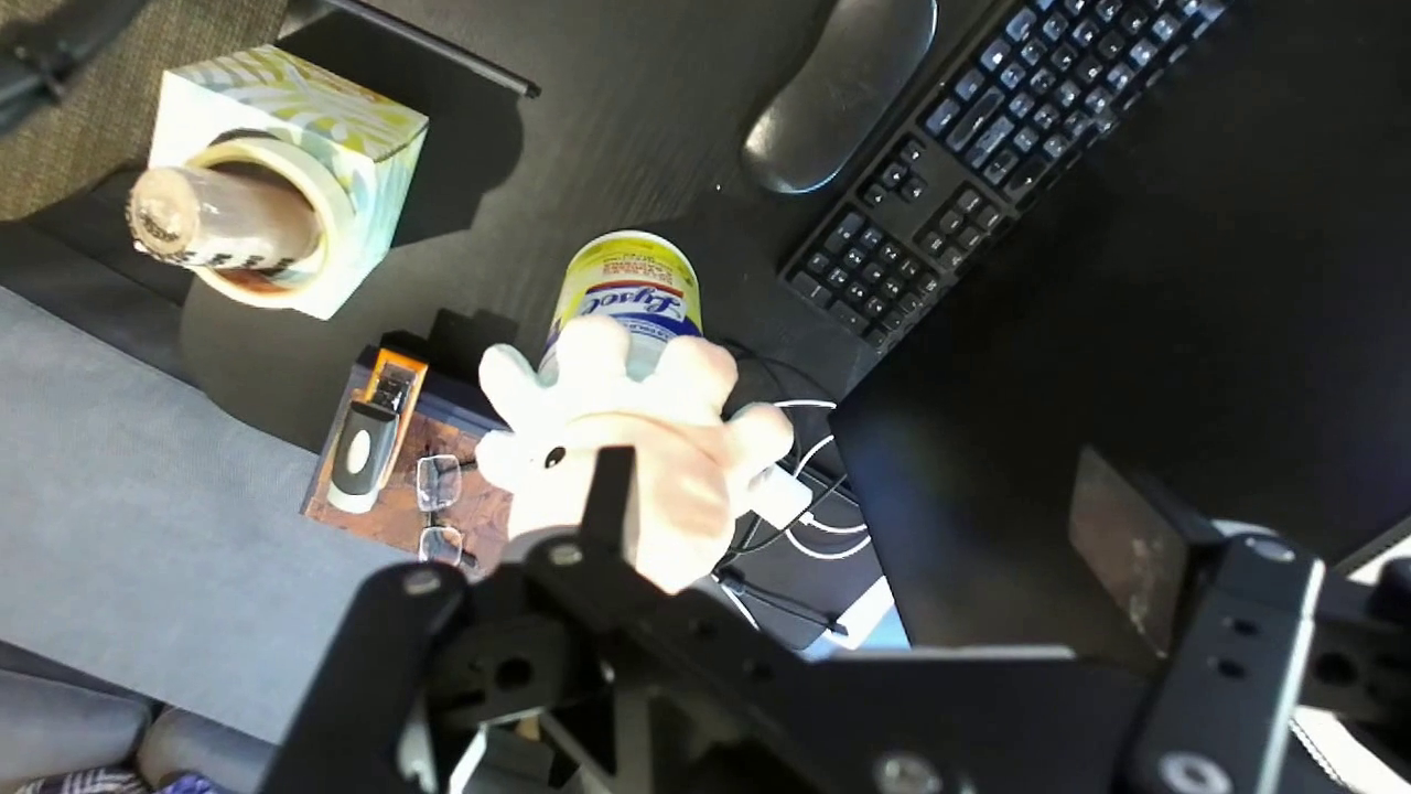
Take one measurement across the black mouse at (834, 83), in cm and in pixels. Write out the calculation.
Actual size ≈ 6.3 cm
Edges: (805, 63), (883, 116)
Size in pixels = √((883 − 805)² + (116 − 63)²) = 94 px
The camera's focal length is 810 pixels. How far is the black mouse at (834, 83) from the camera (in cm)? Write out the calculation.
Distance = focal length × actual size / size in pixels = 810 × 6.3 / 94 = 54.3 cm
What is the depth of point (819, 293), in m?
0.623
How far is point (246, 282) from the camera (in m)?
0.472
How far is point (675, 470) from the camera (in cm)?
39.7
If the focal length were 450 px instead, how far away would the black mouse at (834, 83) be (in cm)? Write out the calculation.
Distance = focal length × actual size / size in pixels = 450 × 6.3 / 94 = 30.2 cm
